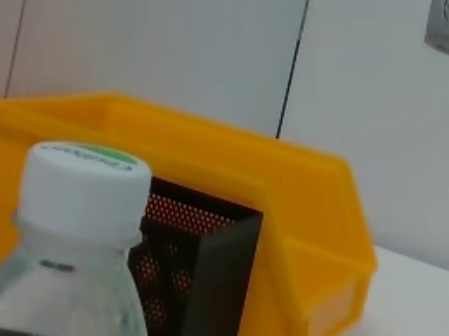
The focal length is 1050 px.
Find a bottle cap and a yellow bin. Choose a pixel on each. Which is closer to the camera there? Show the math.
Bottle cap: pixel (85, 191), depth: about 25.5 cm
Yellow bin: pixel (312, 264), depth: about 68.5 cm
Depths: 25.5 < 68.5
Answer: bottle cap
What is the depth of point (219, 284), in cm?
51.2
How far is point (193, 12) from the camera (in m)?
0.86
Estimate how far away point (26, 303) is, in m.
0.26
